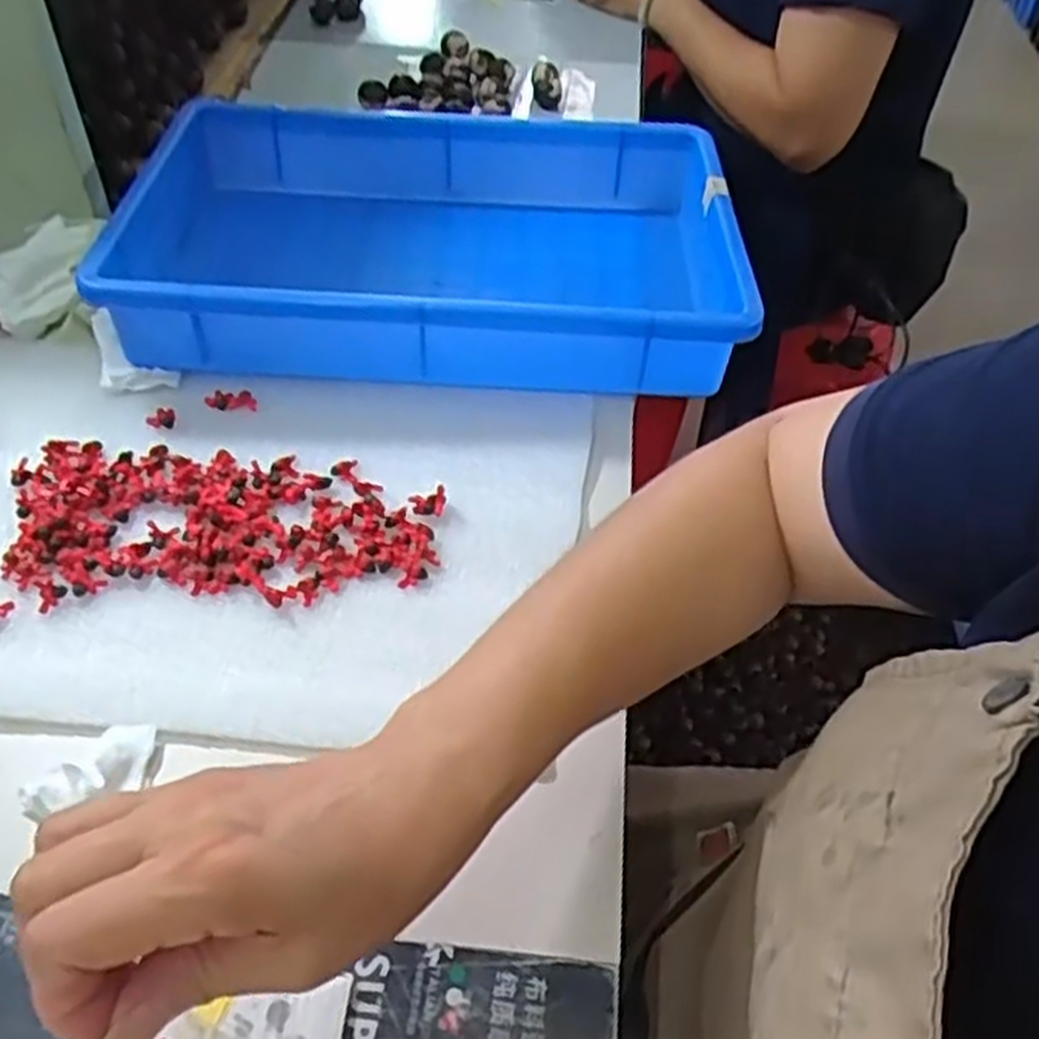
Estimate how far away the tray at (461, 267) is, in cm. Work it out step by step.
Endpoints: (77, 267), (760, 302)
Actual size: about 43.1 cm
Apparent size = sqrt((760 - 77)^2 + (302 - 267)^2) = 684 px
Focal length: about 940 px
Distance from the camera = focal length * actual size / apparent size = 940 * 43.1 / 684 = 59.2 cm
